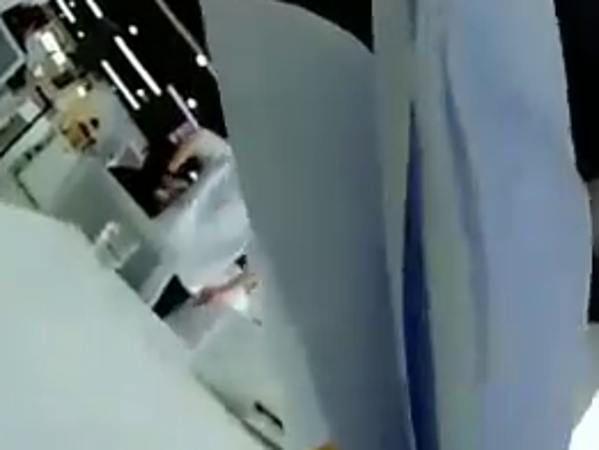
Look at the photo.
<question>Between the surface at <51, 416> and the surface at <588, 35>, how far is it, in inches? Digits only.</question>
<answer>100.3</answer>
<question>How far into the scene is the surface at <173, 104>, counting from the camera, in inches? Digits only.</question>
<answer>123.9</answer>
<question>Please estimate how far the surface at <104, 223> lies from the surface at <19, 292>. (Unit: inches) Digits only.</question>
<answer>28.2</answer>
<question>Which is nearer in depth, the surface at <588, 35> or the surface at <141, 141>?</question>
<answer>surface at <588, 35></answer>
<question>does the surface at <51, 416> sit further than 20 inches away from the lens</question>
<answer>No.</answer>
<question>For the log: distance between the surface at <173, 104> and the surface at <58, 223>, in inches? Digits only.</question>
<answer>97.8</answer>
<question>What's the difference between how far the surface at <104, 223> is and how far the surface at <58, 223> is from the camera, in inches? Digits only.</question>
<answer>8.9</answer>
